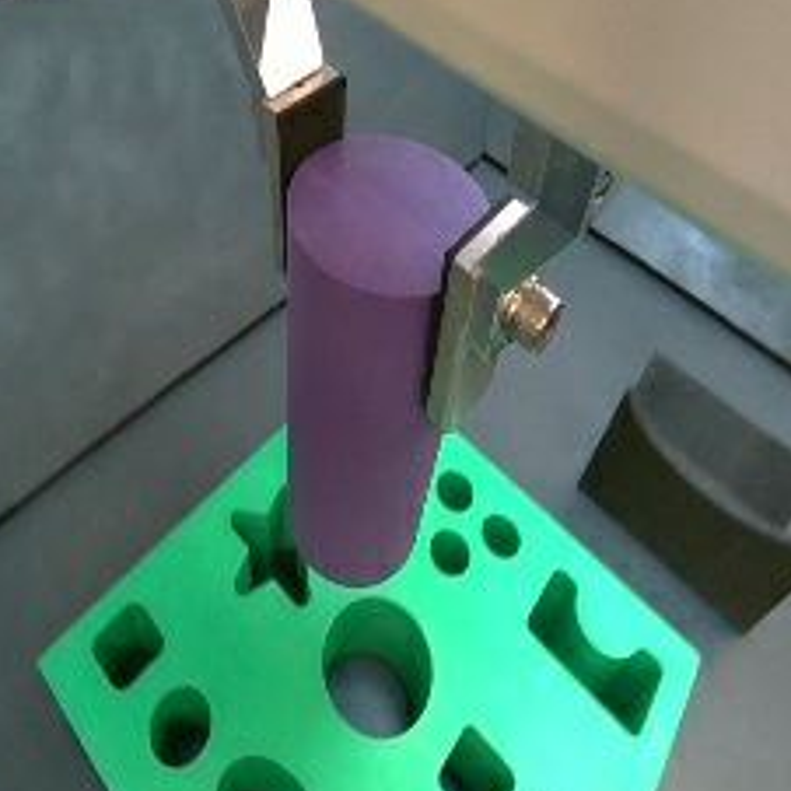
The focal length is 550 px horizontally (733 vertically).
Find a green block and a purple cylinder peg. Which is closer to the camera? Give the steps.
Green block: at (547, 701), depth ≈ 26.1 cm
Purple cylinder peg: at (372, 222), depth ≈ 12.5 cm
Depths: 12.5 < 26.1
Answer: purple cylinder peg
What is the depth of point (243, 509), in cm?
29.9
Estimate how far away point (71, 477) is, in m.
0.358
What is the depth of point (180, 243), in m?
0.400
